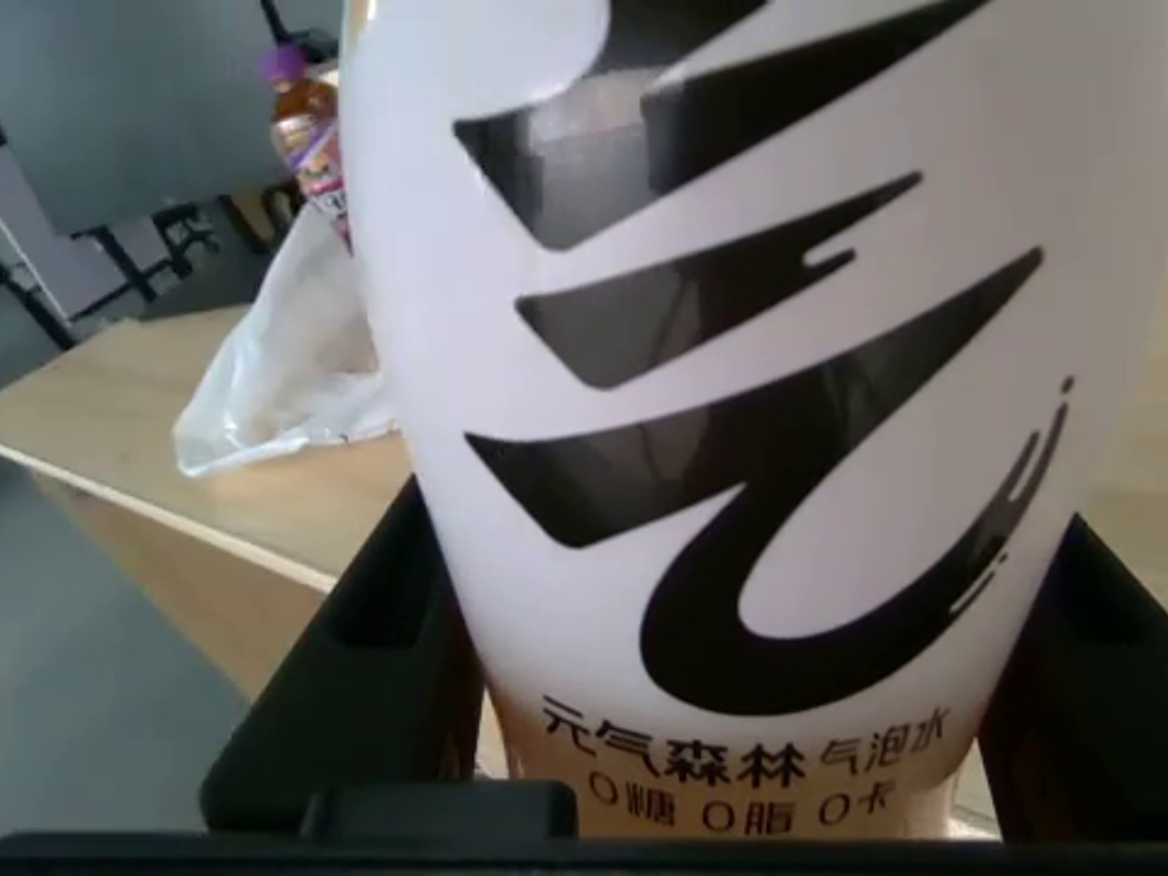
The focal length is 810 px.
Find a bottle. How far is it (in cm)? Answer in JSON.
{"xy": [770, 363], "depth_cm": 5.4}
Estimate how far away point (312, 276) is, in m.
0.617
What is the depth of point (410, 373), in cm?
6.6
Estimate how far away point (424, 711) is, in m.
0.073
